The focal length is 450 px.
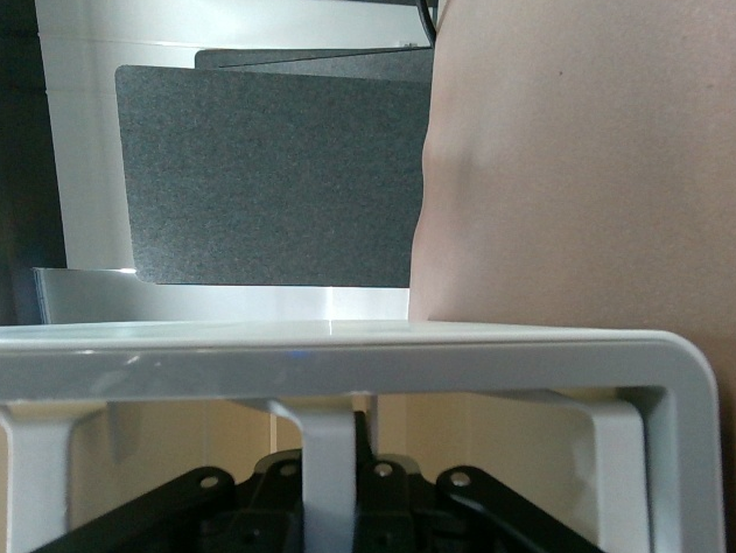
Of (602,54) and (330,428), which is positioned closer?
(330,428)

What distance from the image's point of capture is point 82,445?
9.9 centimetres

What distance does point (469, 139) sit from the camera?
0.327m

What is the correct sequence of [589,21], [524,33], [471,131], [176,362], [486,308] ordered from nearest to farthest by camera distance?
[176,362] < [589,21] < [524,33] < [486,308] < [471,131]

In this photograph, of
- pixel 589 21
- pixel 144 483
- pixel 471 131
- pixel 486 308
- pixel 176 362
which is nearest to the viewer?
pixel 176 362

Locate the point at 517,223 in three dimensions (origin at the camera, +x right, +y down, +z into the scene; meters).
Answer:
(0.079, -0.028, 0.240)

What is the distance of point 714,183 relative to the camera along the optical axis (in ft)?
0.379

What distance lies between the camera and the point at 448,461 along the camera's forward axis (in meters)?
0.258

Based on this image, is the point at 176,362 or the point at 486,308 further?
the point at 486,308

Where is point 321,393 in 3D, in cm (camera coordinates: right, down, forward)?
(-1.0, 2.5, 9.6)

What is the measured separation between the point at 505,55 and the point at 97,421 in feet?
0.876

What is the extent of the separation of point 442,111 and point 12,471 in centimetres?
39.4

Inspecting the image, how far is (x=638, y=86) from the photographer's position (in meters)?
0.146

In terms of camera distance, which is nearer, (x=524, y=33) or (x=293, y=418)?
(x=293, y=418)

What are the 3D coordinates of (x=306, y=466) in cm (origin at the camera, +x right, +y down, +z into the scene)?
(-1.3, 4.1, 9.8)

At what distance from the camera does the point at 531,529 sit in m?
0.094

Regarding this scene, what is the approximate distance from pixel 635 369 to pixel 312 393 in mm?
75

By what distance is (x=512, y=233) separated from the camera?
24.5 centimetres

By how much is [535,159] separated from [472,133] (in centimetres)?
10.9

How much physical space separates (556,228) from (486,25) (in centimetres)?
17.1

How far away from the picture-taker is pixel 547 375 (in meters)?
0.102

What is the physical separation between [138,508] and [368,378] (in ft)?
0.202

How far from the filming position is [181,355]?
0.095 m
